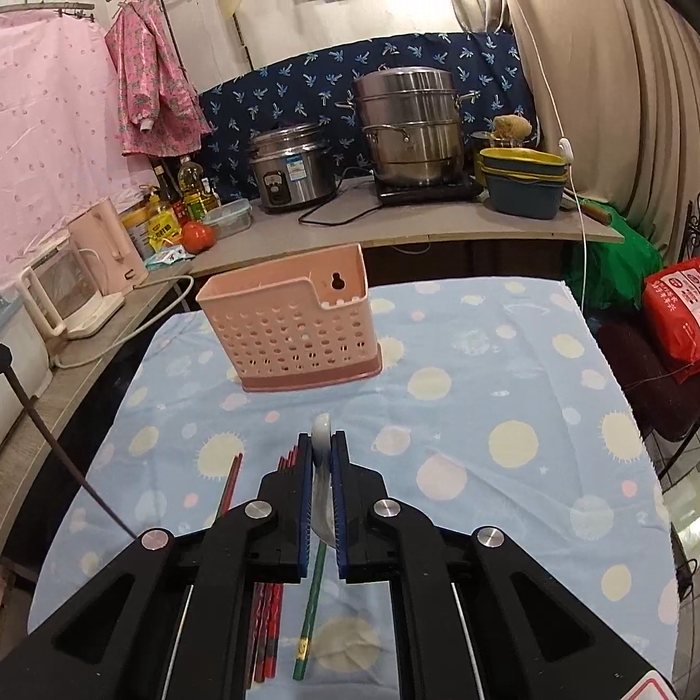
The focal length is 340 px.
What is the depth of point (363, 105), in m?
0.660
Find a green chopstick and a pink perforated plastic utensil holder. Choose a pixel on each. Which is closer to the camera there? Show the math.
Green chopstick: at (321, 555), depth ≈ 25.3 cm
Pink perforated plastic utensil holder: at (292, 322), depth ≈ 35.5 cm
Compare the depths: 25.3 < 35.5
Closer to the camera: green chopstick
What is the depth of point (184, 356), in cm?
54.6
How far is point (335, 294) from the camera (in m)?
0.399
